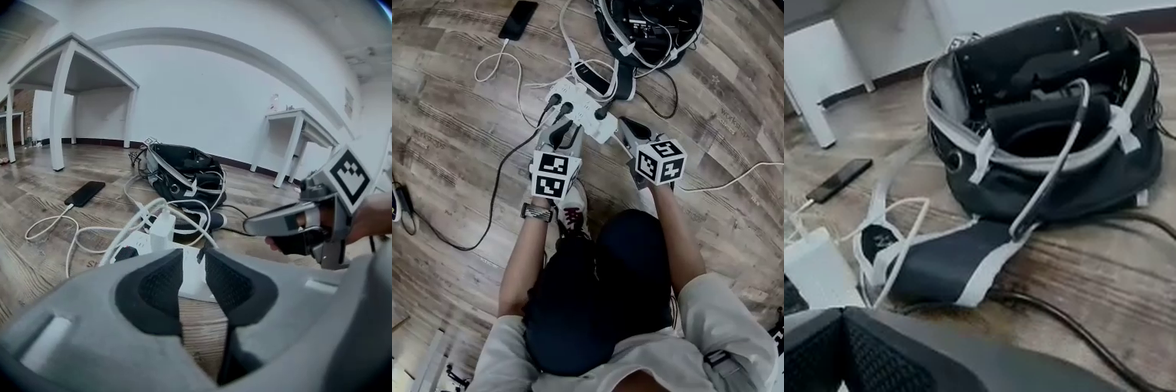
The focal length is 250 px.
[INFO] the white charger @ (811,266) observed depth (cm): 18.0
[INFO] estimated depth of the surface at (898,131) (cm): 73.3
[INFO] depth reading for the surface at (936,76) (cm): 49.4
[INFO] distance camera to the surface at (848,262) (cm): 29.1
